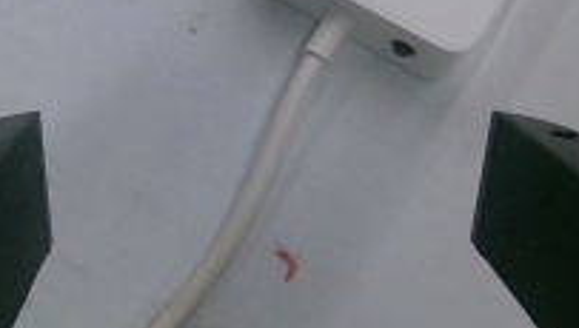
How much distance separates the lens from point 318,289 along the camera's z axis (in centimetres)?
21.8

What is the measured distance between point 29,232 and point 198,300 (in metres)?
0.12

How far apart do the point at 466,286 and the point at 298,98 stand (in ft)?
0.28

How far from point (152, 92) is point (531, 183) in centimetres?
15.7

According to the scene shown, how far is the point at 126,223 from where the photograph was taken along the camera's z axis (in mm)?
219

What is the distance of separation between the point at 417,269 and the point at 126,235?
102 mm

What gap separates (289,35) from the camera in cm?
23.3

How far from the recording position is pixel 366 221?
222 millimetres

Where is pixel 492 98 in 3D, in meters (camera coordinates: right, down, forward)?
(0.071, -0.024, 0.231)

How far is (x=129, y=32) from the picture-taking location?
9.12 inches

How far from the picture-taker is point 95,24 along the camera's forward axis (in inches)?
9.13

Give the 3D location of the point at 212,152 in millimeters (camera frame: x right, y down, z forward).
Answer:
(-29, -4, 225)

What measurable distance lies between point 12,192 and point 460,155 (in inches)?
6.71

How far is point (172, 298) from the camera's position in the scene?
215mm

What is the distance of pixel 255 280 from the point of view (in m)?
0.22

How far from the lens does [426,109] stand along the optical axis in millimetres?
230

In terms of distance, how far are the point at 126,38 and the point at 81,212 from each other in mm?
69

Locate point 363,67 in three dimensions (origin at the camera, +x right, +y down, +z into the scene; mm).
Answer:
(26, -36, 232)
